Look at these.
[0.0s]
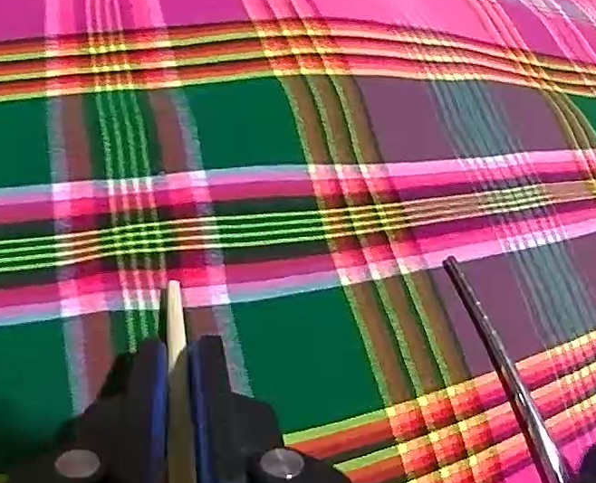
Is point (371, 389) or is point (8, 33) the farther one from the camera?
point (8, 33)
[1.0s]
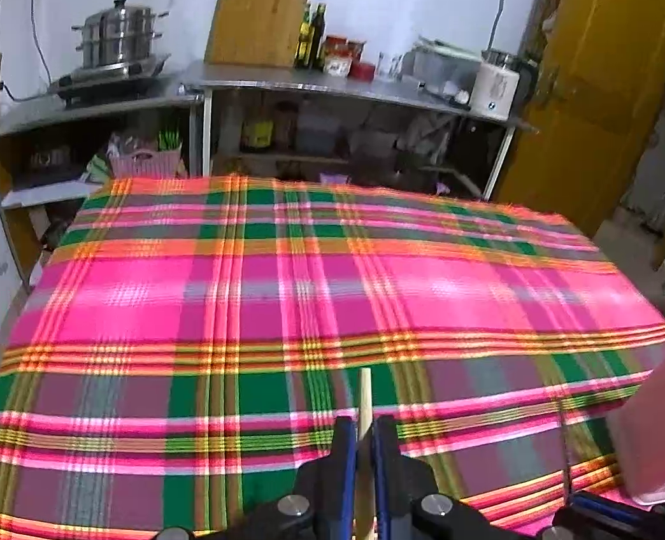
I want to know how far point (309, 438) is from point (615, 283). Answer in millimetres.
around 490mm
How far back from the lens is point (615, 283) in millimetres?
around 461mm
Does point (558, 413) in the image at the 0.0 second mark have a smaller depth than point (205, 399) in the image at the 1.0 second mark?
yes
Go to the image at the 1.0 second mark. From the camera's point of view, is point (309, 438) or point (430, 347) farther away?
point (430, 347)
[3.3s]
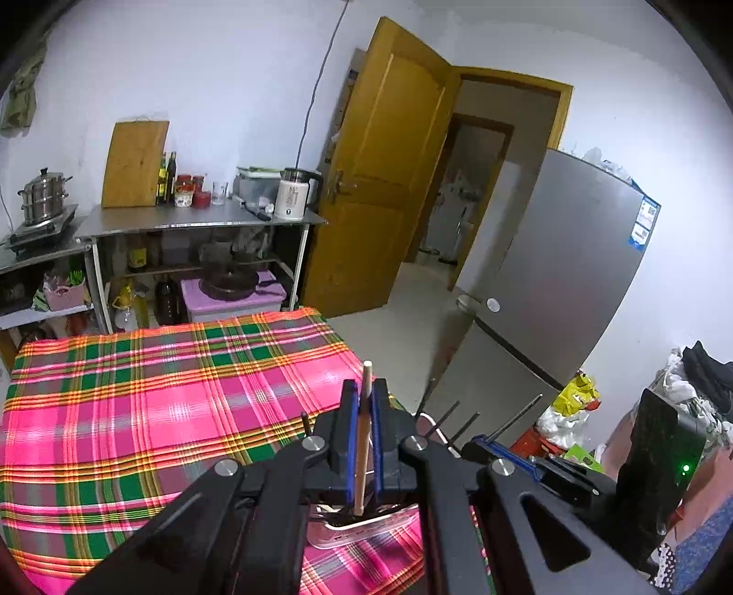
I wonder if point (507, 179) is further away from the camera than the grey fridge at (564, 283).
yes
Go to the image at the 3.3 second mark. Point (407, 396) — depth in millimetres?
around 1507mm
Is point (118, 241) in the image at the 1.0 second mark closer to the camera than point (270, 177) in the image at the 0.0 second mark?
no
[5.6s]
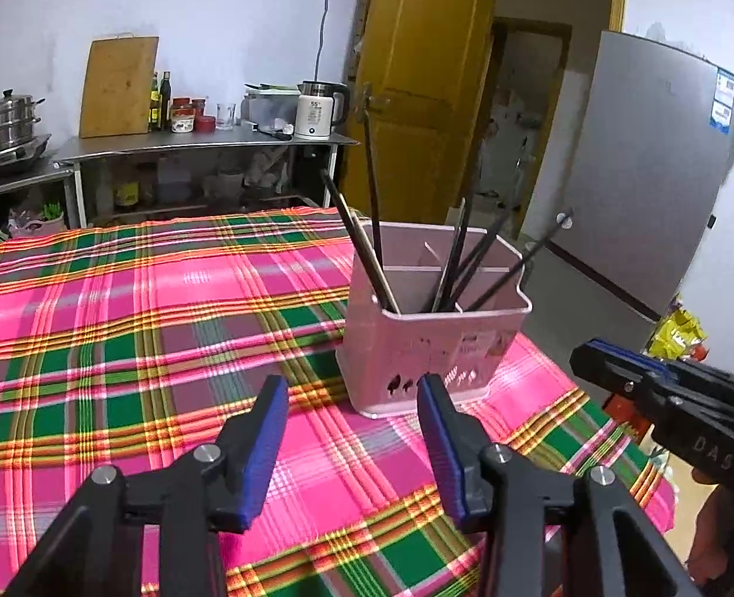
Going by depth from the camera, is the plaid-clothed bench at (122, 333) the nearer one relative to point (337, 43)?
yes
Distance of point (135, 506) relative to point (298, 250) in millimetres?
around 498mm
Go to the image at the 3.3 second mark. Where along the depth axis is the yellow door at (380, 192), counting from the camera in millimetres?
around 1583mm
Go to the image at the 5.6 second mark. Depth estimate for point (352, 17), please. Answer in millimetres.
around 1455mm
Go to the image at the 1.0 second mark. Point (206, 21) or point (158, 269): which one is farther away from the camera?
point (206, 21)
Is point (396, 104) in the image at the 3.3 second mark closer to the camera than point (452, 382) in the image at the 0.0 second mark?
no
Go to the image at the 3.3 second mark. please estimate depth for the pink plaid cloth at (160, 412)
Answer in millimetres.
around 323mm
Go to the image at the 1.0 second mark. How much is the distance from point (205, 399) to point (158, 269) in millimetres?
around 153mm
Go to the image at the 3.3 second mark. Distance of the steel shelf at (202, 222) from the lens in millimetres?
around 973mm
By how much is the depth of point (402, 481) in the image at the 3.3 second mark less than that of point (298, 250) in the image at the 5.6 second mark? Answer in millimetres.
471mm
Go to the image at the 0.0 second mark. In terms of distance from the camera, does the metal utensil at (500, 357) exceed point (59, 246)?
yes
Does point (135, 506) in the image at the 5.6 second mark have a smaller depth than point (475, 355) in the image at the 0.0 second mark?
yes
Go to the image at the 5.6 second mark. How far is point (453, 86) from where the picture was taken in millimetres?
around 1644mm
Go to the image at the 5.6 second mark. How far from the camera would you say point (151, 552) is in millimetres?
around 158mm
